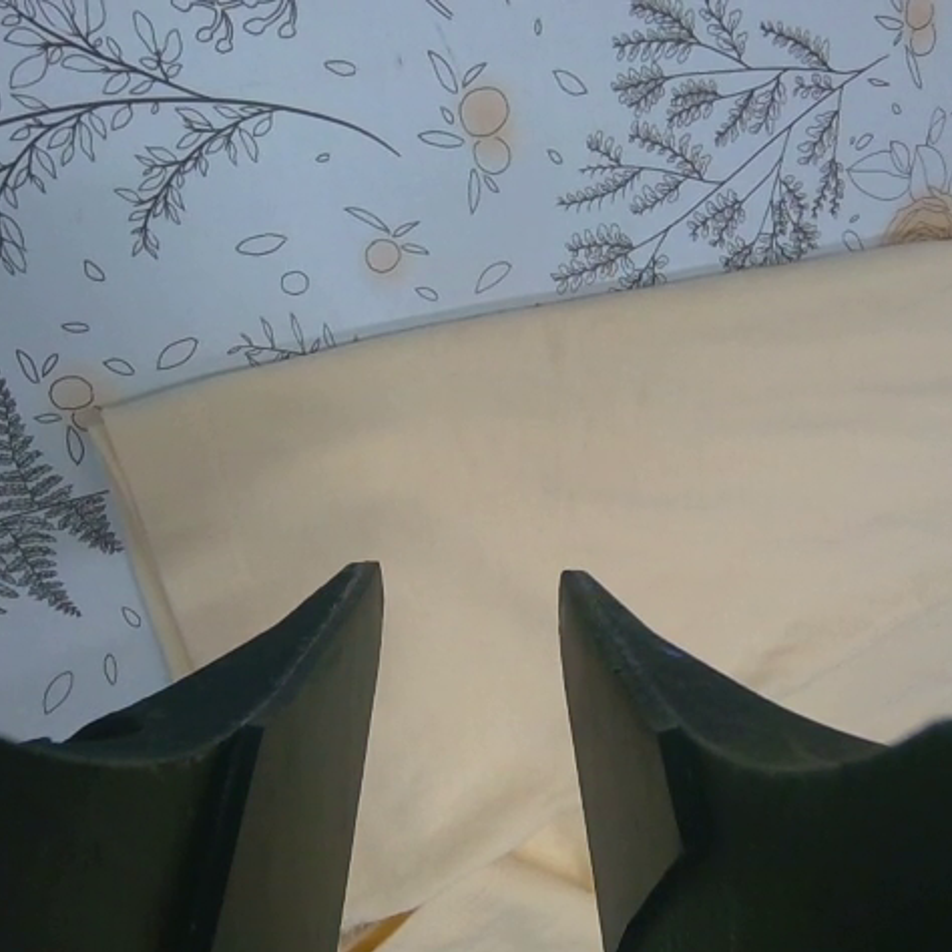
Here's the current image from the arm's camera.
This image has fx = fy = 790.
To grab the cloth at column 844, row 472, do I steer left or right?
Answer: Right.
How far must the end effector move forward until its tips are level with the cloth at column 844, row 472?
Answer: 9.2 centimeters.
